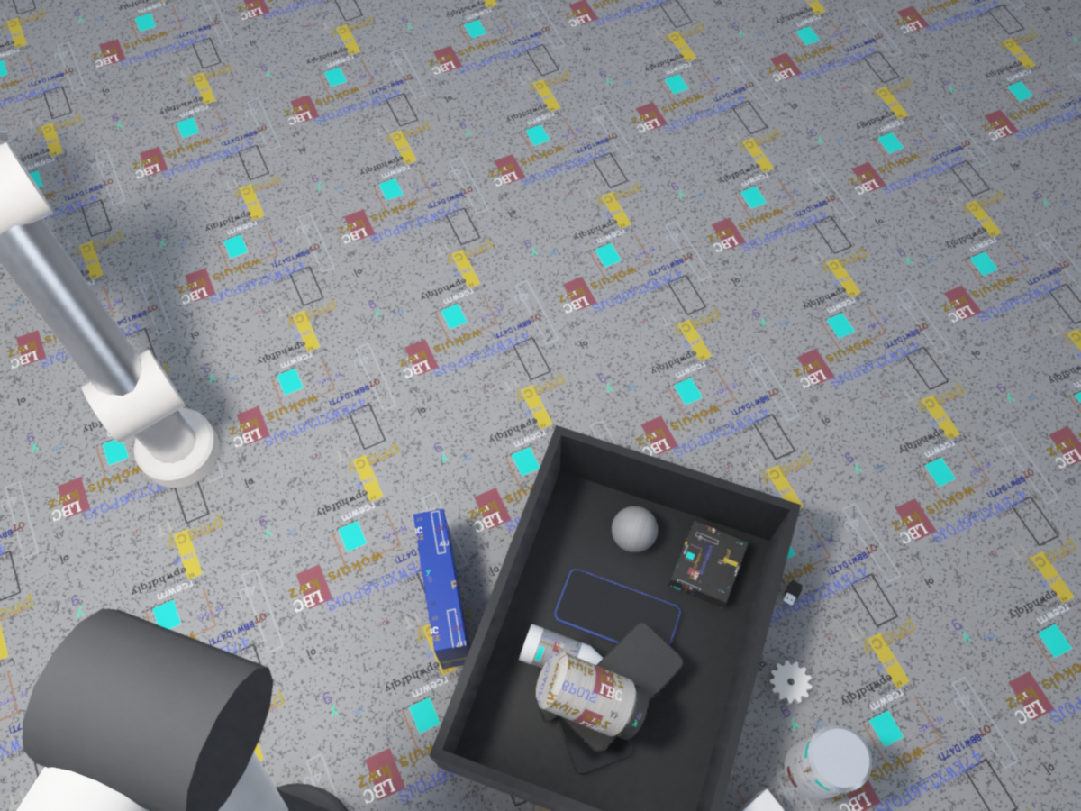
The real-world distance between the jar at <592, 696> and the plug at <792, 592> is approximately 0.320 m.
The distance from the camera to the gear at <795, 679> is 1.189 m.
Checking the jar at <592, 696> against the plug at <792, 592>, the farther from the camera turns out to be the plug.
Judging by eye, the point at <636, 775> is 1.153 m from the camera.
The range from the camera to the can at <828, 763> is 1.045 m.
From the lens, the point at <685, 626> is about 1.225 m away.
The photo places the point at <995, 429> at a depth of 1.339 m.
The point at <516, 555> sits 1.150 m from the camera.
